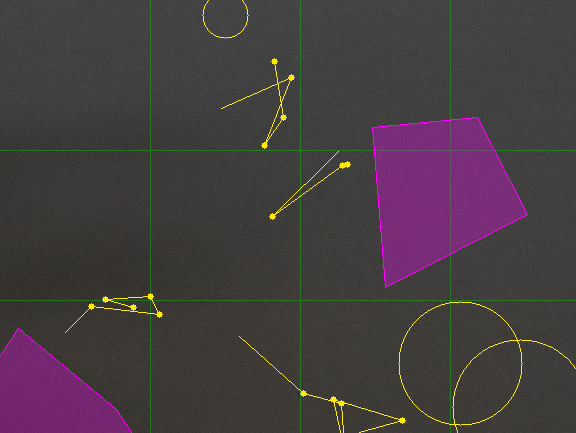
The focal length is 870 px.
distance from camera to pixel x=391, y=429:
70.4 cm
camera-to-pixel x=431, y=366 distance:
69.3 cm
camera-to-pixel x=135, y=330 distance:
66.7 cm
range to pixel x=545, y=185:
66.1 cm
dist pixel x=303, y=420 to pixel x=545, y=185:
25.7 cm
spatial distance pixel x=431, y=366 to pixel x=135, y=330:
23.0 cm
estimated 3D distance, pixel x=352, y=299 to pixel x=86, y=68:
26.4 cm
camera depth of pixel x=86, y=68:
61.2 cm
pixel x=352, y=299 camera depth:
67.4 cm
